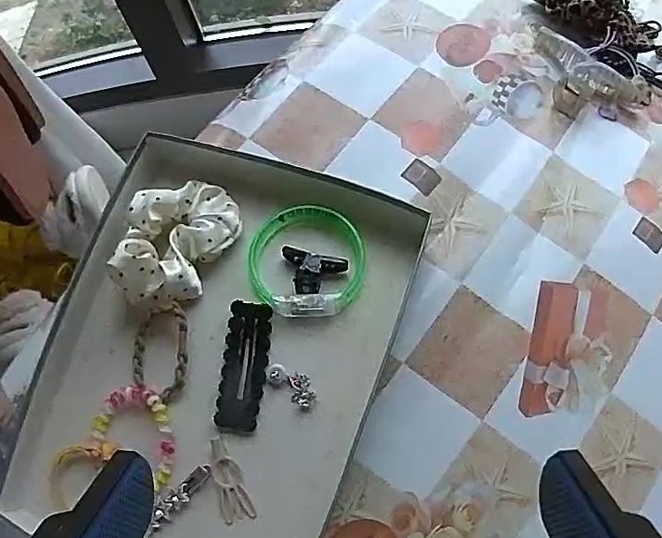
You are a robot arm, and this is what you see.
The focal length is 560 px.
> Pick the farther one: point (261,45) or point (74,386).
point (261,45)
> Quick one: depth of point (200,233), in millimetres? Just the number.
350
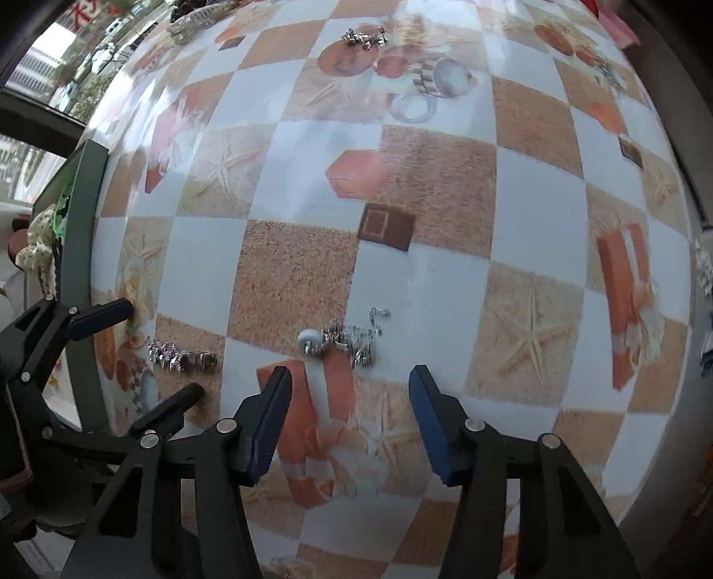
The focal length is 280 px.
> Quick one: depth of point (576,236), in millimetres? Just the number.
107
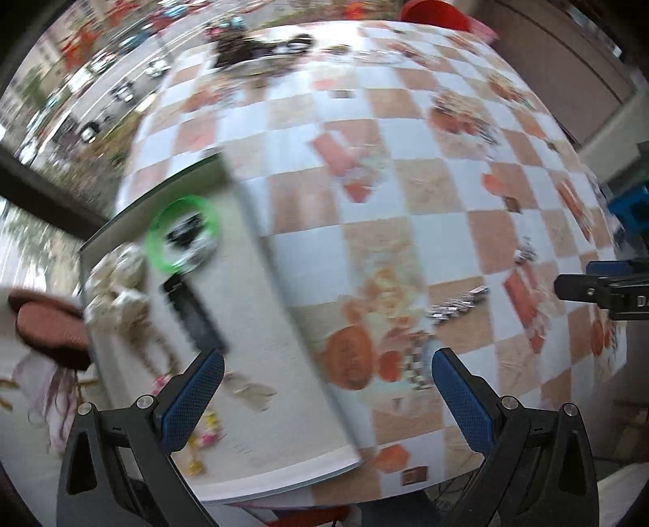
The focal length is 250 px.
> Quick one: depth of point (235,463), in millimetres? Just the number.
169
